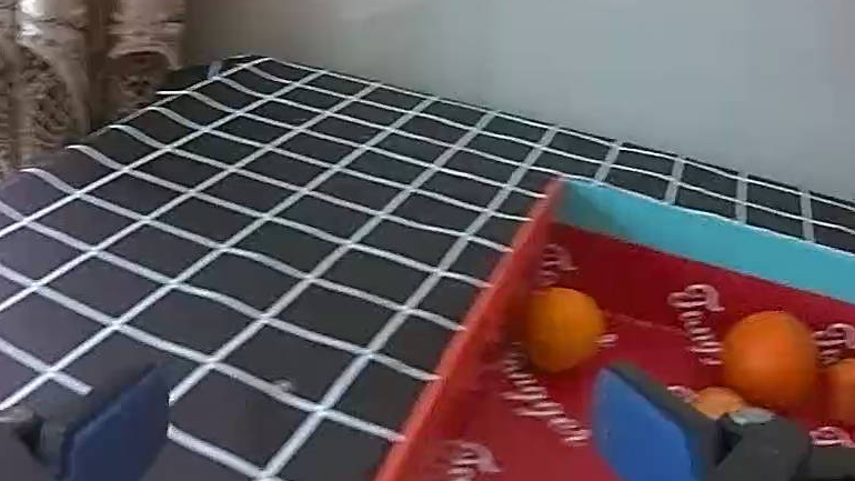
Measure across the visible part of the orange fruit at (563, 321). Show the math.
Actual size ≈ 3.3 cm
Edges: (554, 372), (570, 289)
Apparent size = sqrt((570 - 554)^2 + (372 - 289)^2) = 85 px
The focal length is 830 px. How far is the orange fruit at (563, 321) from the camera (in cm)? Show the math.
Distance from the camera = focal length * actual size / apparent size = 830 * 3.3 / 85 = 32.2 cm
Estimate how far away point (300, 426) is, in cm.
27.1
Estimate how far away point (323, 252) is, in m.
0.384
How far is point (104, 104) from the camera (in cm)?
63.1
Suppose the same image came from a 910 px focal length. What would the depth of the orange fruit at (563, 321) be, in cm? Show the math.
Distance from the camera = focal length * actual size / apparent size = 910 * 3.3 / 85 = 35.3 cm
